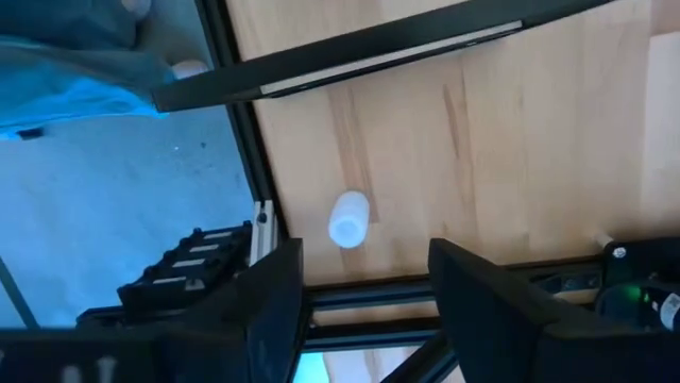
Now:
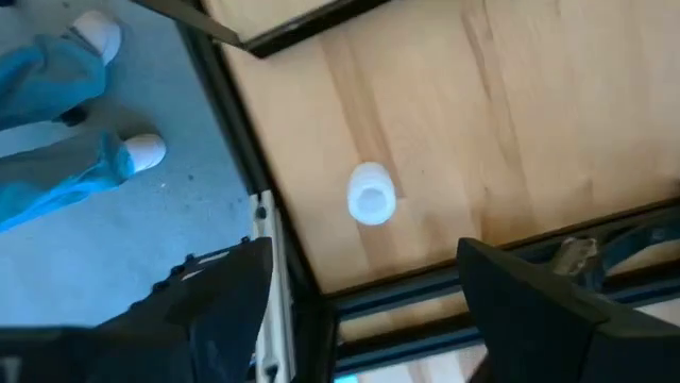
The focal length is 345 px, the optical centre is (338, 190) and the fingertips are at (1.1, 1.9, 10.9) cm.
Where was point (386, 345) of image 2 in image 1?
[349, 334]
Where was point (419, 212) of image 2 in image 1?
[388, 235]
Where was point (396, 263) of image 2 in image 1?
[366, 271]
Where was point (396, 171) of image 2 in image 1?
[374, 201]
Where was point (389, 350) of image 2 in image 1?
[352, 338]
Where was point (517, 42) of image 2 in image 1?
[485, 115]
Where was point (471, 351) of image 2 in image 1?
[415, 348]
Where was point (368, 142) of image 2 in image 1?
[355, 173]
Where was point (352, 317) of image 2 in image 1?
[325, 308]
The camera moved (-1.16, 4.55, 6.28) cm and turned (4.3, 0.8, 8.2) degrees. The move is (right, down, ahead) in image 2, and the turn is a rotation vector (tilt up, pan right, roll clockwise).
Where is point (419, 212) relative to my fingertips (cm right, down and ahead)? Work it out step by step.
Match in image 1: (388, 235)
Lens distortion: small
Corrected for the turn = (388, 235) rotated by (-4.3, -0.8, -8.2) degrees = (391, 254)
Shift in y = 254 - 212 = 42 px
Pixels from centre = 254 - 190 = 64 px
Depth = (focal length * move down - pixels from centre * move ahead) / shift = (345 * 4.55 - 64 * 6.28) / 42 = (1569.75 - 401.92) / 42 = 1167.83 / 42 = 27.8 cm
Right of the camera = (x - centre x) * depth / focal length = (419 - 338) * 27.8 / 345 = 6.5 cm
Down from the camera = (y - centre y) * depth / focal length = (212 - 190) * 27.8 / 345 = 1.8 cm
From the fingertips = (right, down, depth) - fingertips = (6.5, 1.8, 27.8) - (1.1, 1.9, 10.9) = (5.4, -0.1, 16.9) cm
If I closed now, would that point be between the fingertips? no
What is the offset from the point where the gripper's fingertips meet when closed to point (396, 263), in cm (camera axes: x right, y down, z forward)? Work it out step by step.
Match in image 1: (366, 271)
Lens distortion: small
Corrected for the turn = (366, 271) rotated by (-4.3, -0.8, -8.2) degrees = (375, 294)
Shift in y = 294 - 263 = 31 px
Pixels from centre = 294 - 190 = 104 px
Depth = (focal length * move down - pixels from centre * move ahead) / shift = (345 * 4.55 - 104 * 6.28) / 31 = (1569.75 - 653.12) / 31 = 916.63 / 31 = 29.6 cm
Right of the camera = (x - centre x) * depth / focal length = (396 - 338) * 29.6 / 345 = 5.0 cm
Down from the camera = (y - centre y) * depth / focal length = (263 - 190) * 29.6 / 345 = 6.3 cm
From the fingertips = (right, down, depth) - fingertips = (5.0, 6.3, 29.6) - (1.1, 1.9, 10.9) = (3.9, 4.4, 18.7) cm
If I closed now, would that point be between the fingertips? no
